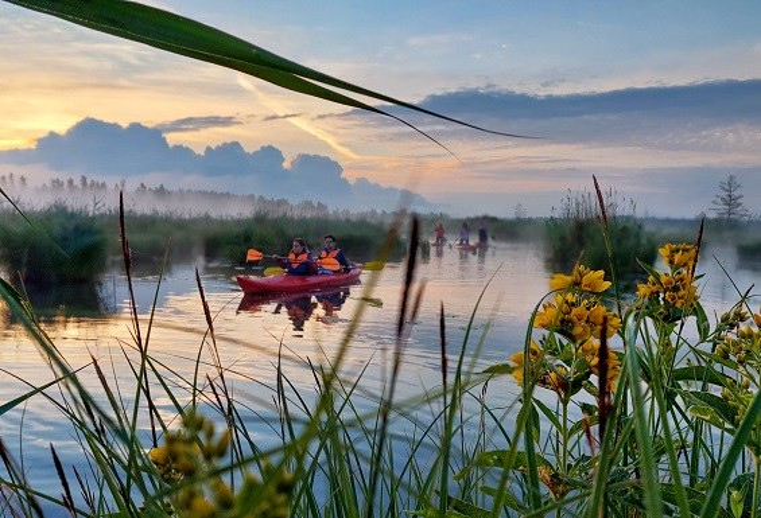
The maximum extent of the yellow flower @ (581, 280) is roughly 1.6 in.
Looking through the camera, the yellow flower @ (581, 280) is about 37.9 in away.
